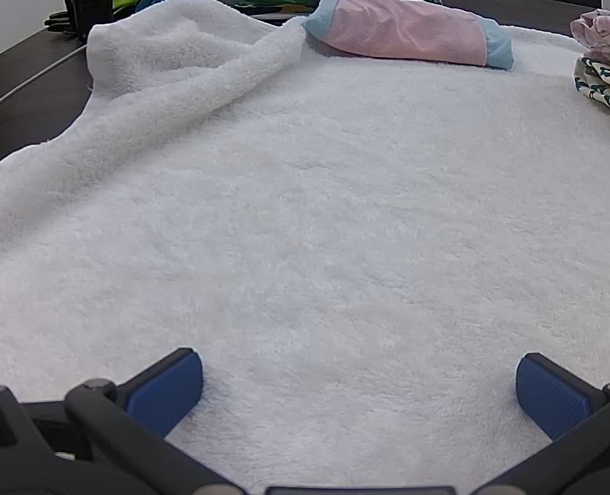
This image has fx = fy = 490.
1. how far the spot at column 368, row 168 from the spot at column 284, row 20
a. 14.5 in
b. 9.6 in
a.
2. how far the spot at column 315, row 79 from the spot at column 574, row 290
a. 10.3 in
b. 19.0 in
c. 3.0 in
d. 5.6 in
a.
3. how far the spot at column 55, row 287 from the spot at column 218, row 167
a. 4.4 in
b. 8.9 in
a.
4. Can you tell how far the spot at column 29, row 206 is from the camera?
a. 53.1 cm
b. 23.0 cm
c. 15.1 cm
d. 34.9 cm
b.
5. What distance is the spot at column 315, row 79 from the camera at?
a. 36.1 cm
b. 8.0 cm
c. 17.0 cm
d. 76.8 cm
a.
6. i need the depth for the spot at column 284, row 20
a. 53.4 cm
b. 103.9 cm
a.
